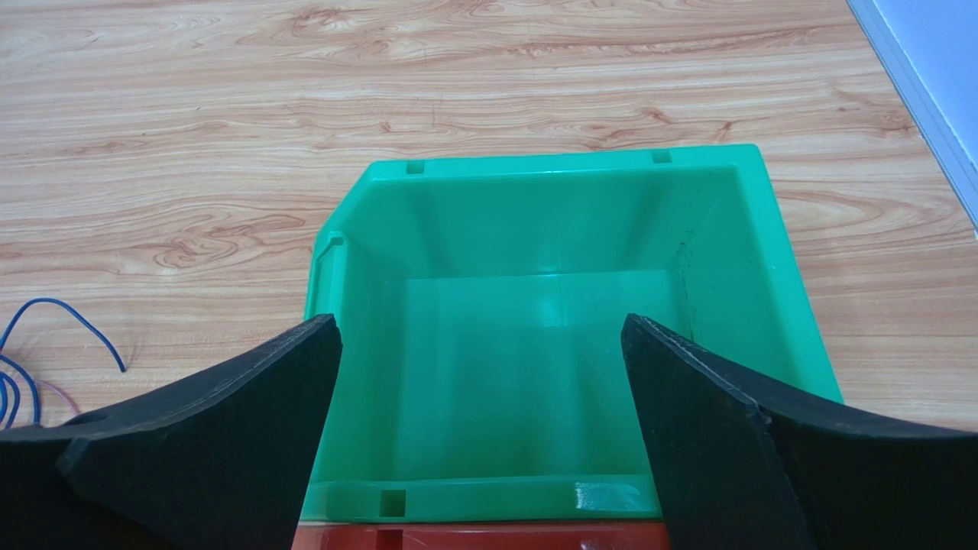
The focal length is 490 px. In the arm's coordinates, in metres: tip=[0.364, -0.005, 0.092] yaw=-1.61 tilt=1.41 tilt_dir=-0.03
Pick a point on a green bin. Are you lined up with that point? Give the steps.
Green bin: at (490, 258)
Spot straight below the gripper: (493, 401)
Gap right in the image ≈ 0.001 m
Gap up in the image ≈ 0.060 m
Image right, in the arm's axes = (cos(yaw), sin(yaw)) = (cos(-1.61), sin(-1.61)) = (-0.039, -0.999)
Image up, in the arm's axes = (-sin(yaw), cos(yaw)) = (0.999, -0.039)
Move = gap right × image right + gap up × image up = 0.001 × (-0.039, -0.999) + 0.060 × (0.999, -0.039) = (0.060, -0.003) m
New position = tip + move = (0.364, -0.005) + (0.060, -0.003) = (0.424, -0.008) m
Length of the move = √(0.060² + (-0.003)²) = 0.060 m
Lined up (within 0.02 m)? 0.060 ≥ 0.02, so no
